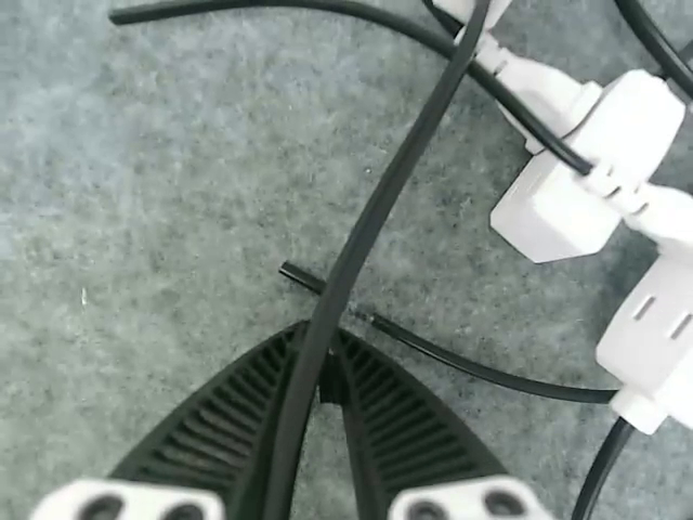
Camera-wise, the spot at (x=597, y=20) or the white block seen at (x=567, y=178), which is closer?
The white block seen at (x=567, y=178)
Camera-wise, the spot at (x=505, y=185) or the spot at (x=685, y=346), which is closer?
The spot at (x=685, y=346)
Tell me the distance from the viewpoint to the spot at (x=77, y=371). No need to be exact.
5 in
